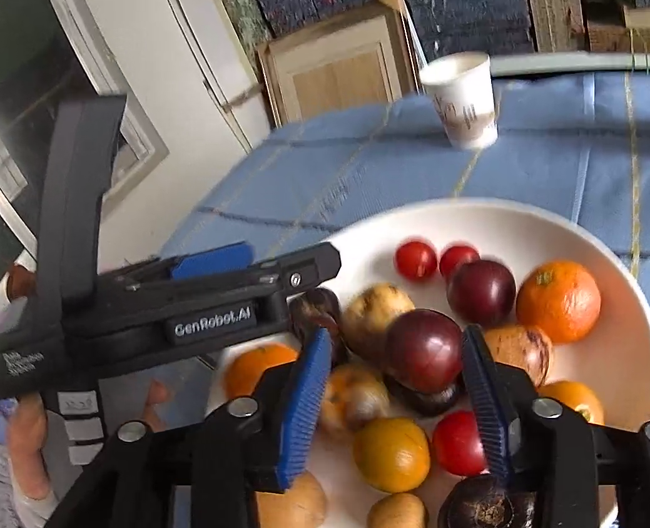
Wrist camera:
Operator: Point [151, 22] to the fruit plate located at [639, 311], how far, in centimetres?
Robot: 153.3 cm.
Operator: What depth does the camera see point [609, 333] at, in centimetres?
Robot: 15.4 cm.
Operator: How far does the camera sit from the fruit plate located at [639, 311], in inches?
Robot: 5.5 in.
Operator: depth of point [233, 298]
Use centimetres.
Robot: 13.6 cm.
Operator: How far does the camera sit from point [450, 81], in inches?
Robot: 12.4 in.
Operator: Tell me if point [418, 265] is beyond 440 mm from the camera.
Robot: No.
